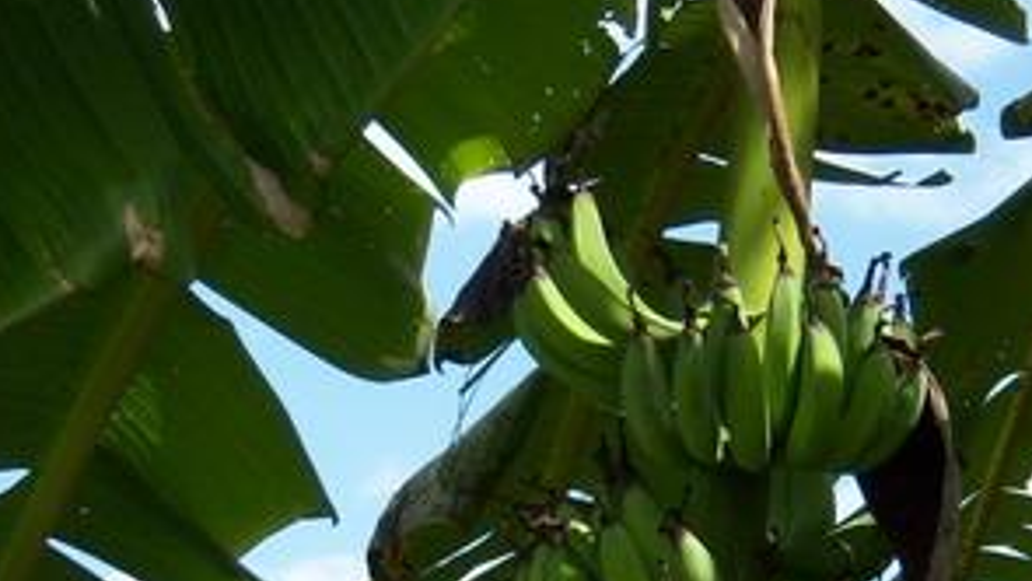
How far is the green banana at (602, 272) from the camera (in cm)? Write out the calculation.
Edge pixels: (572, 193), (666, 333)
Real size ≈ 14.5 cm
Apparent size = sqrt((666 - 572)^2 + (333 - 193)^2) = 169 px
Focal length ≈ 2640 px
Distance = focal length * real size / apparent size = 2640 * 14.5 / 169 = 226.5 cm
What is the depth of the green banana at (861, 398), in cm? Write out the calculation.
Edge pixels: (886, 339), (847, 471)
Real size ≈ 10.4 cm
Apparent size = sqrt((886 - 847)^2 + (471 - 339)^2) = 138 px
Distance = focal length * real size / apparent size = 2640 * 10.4 / 138 = 199.0 cm
